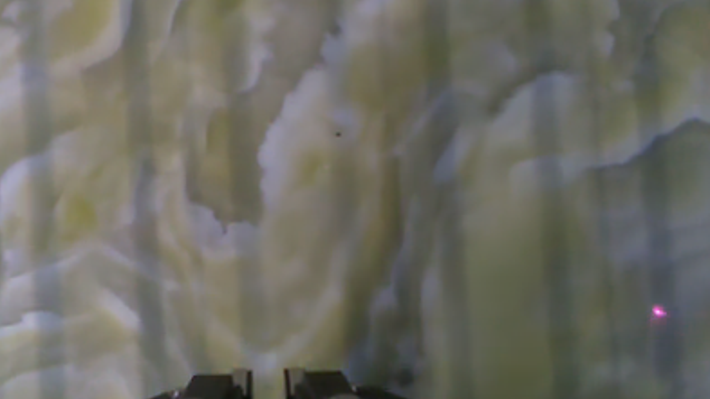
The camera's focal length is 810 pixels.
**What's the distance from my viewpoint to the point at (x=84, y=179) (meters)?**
About 0.315 meters.

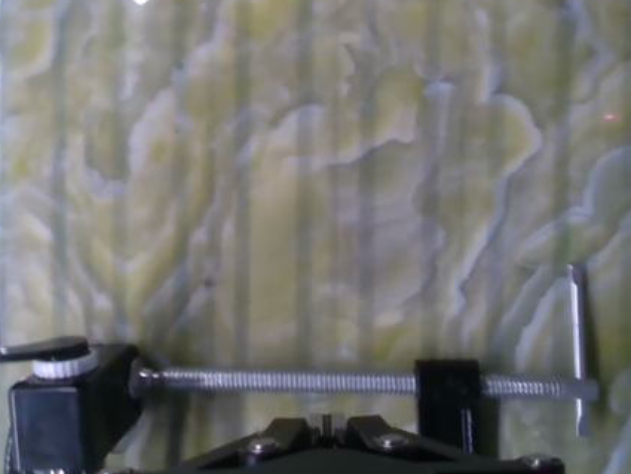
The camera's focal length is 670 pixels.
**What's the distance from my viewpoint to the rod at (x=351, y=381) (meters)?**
About 0.415 meters.

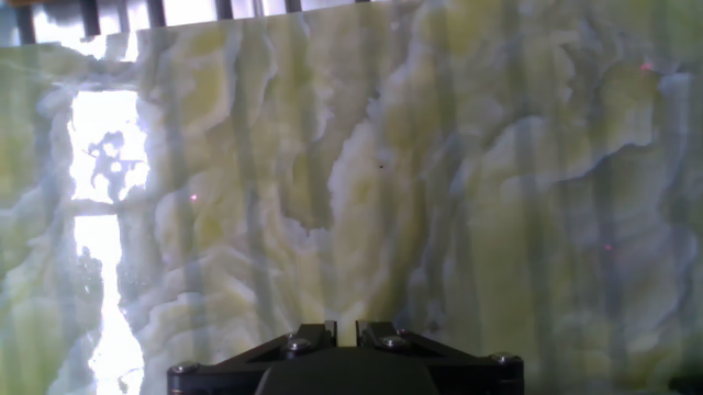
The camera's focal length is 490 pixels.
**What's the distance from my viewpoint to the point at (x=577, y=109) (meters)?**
About 0.278 meters.

